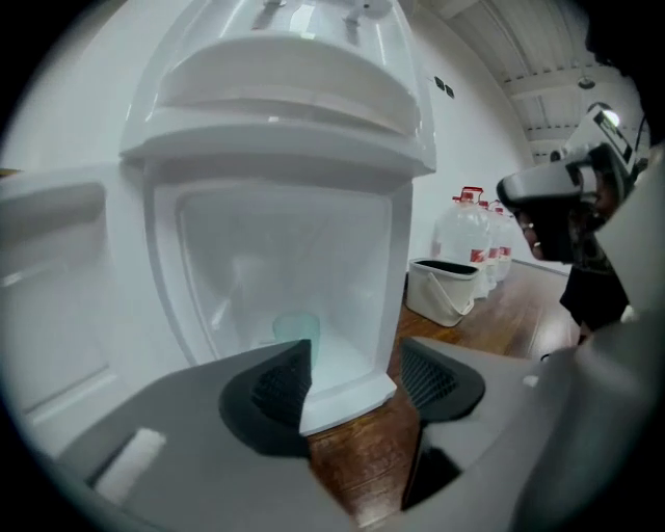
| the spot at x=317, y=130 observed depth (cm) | 10 |
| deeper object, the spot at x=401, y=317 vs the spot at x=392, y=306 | spot at x=401, y=317 |
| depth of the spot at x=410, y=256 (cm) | 78 |
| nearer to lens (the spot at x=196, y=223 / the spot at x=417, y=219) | spot at x=196, y=223 |
